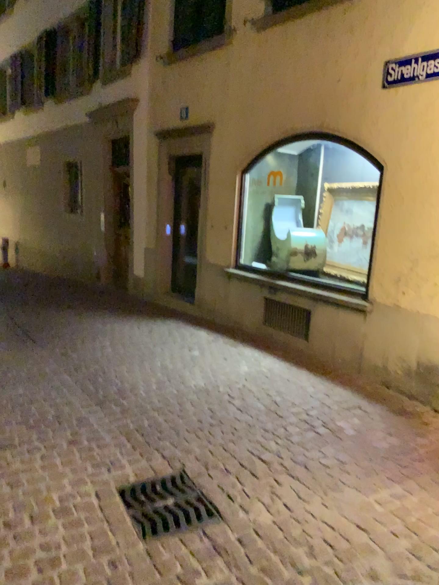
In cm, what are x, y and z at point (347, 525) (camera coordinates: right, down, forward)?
(59, 110, 223)

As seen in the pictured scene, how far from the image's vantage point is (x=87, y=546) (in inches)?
81.6

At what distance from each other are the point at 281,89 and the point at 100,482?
389cm

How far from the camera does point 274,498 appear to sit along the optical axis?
2.46 meters

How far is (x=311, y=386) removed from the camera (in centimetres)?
407

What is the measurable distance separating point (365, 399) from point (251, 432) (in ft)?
3.70

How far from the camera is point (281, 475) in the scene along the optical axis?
2688 mm

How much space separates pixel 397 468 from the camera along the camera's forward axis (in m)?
2.78

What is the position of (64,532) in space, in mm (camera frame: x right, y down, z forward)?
(-681, 1086, 2148)

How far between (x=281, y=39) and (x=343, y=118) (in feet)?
3.90

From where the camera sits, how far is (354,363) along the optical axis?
4.27 meters

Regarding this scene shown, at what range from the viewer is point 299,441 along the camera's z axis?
10.2 ft

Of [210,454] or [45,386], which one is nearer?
[210,454]

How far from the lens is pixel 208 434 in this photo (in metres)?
3.17

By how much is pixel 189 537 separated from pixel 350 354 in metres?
2.55

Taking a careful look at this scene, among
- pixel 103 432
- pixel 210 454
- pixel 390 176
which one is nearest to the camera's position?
pixel 210 454

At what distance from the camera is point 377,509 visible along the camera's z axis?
2363 millimetres

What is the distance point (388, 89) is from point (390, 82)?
2.0 inches

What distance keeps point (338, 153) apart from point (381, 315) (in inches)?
72.8

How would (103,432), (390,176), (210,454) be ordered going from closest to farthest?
(210,454), (103,432), (390,176)

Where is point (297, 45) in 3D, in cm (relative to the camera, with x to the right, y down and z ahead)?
(74, -228, 462)
